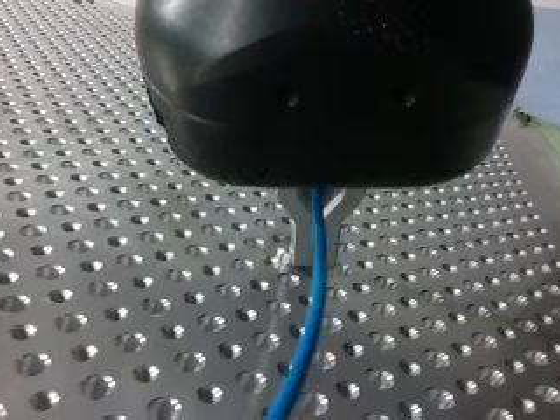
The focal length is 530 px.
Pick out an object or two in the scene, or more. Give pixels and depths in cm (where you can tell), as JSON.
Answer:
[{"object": "perforated table", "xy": [74, 263], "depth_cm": 19.5}, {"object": "blue cable", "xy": [307, 333]}]

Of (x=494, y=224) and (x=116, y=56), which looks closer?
(x=494, y=224)

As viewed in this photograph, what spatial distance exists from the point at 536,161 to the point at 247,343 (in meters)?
0.363

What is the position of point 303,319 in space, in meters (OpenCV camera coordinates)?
(0.009, 0.040, 0.195)

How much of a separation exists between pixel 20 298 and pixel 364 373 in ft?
0.382

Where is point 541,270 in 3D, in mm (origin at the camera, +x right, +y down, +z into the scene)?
(134, 31, 273)

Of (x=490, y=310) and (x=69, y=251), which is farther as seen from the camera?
(x=490, y=310)

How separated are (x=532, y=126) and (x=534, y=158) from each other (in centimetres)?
12.0

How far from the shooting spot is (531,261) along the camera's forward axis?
10.95 inches

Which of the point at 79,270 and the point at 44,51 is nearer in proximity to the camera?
the point at 79,270

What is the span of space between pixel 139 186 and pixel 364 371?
144 mm

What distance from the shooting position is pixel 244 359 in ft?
0.558

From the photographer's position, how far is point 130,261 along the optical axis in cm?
20.3

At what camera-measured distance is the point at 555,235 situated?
317 mm

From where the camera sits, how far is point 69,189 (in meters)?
0.242

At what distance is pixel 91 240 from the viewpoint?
210 millimetres

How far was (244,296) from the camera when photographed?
7.86 inches

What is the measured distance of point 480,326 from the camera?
21.6 centimetres
